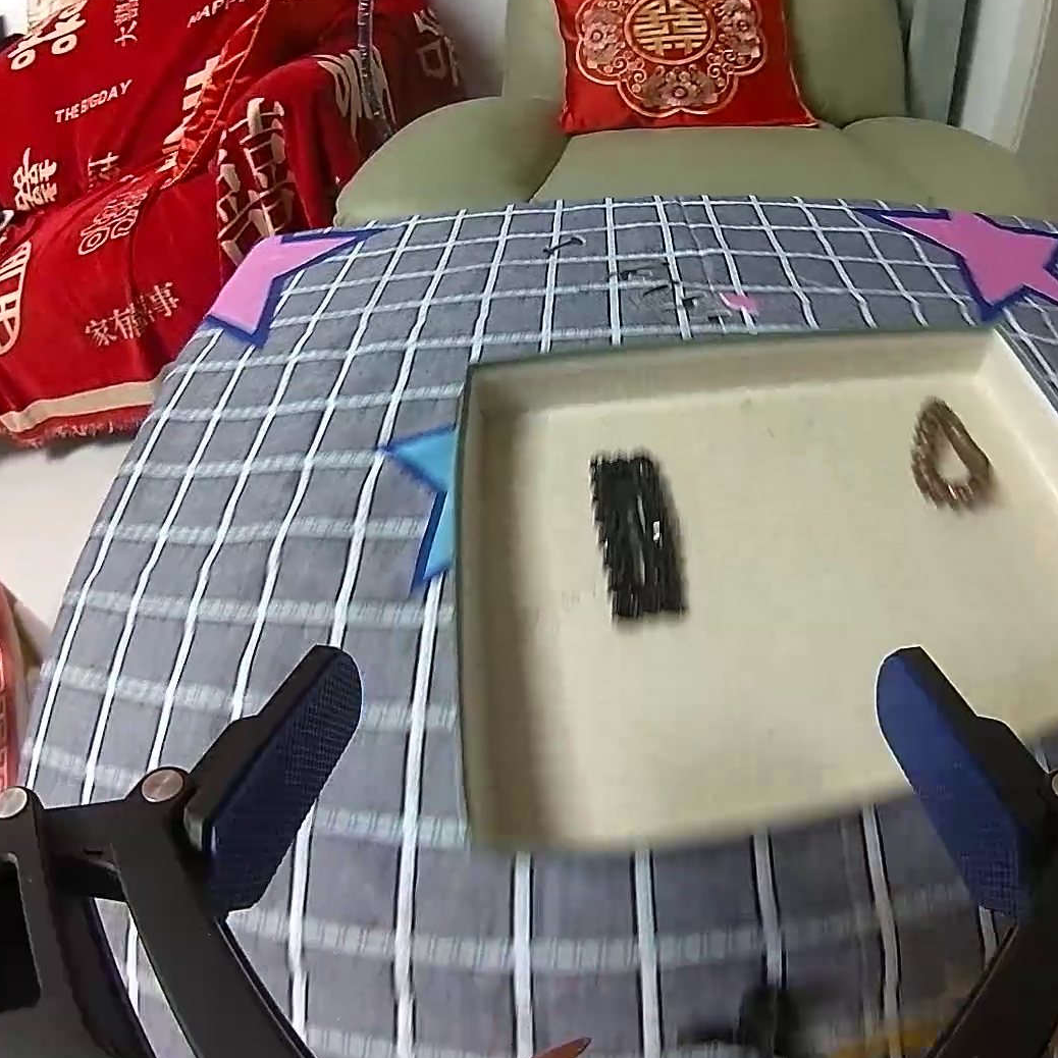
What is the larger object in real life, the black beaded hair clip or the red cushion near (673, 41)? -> the red cushion
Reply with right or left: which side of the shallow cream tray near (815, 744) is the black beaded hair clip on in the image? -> left
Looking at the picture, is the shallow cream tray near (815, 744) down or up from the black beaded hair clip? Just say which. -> down
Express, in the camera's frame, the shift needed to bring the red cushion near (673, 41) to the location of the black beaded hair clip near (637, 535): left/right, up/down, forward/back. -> left by 7.9 centimeters, down by 70.1 centimeters, back by 57.2 centimeters
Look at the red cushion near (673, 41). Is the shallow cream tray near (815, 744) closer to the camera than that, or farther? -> closer
